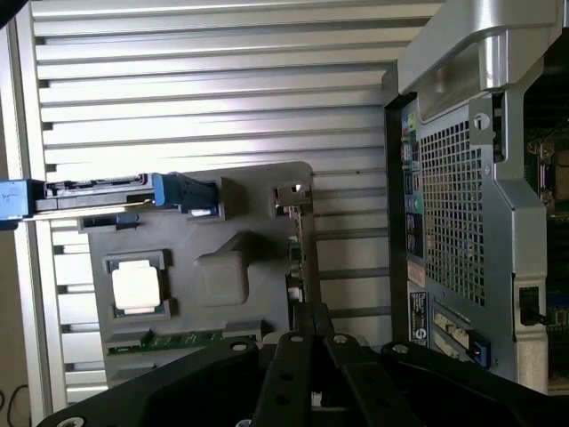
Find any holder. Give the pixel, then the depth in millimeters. <231, 267>, 196 mm
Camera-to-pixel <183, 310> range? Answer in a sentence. In camera coordinates, pixel <183, 310> has a depth of 340 mm.
